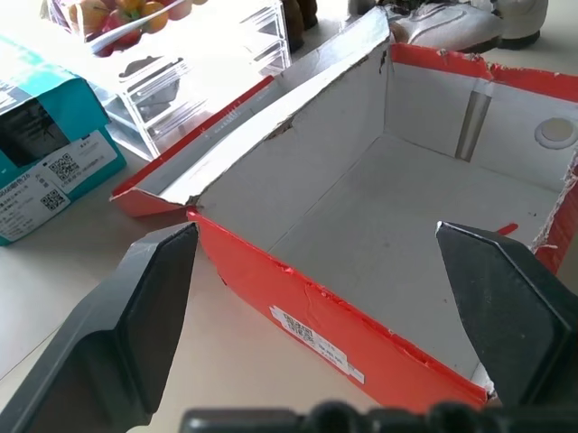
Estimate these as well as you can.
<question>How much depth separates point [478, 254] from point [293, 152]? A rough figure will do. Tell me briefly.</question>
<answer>The difference in camera distance, point [293, 152] minus point [478, 254], is 16cm.</answer>
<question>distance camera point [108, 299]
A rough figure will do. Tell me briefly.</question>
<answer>Relative to the camera, point [108, 299] sits at a depth of 7cm.</answer>
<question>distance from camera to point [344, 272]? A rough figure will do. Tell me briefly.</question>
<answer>Measured from the camera, point [344, 272] is 25cm away.</answer>
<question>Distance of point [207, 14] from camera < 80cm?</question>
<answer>Yes</answer>
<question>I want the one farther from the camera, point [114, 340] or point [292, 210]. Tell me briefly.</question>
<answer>When point [114, 340] and point [292, 210] are compared by camera distance, the farther is point [292, 210].</answer>
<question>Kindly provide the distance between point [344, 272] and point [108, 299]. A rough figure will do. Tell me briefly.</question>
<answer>The direct distance between point [344, 272] and point [108, 299] works out to 20cm.</answer>
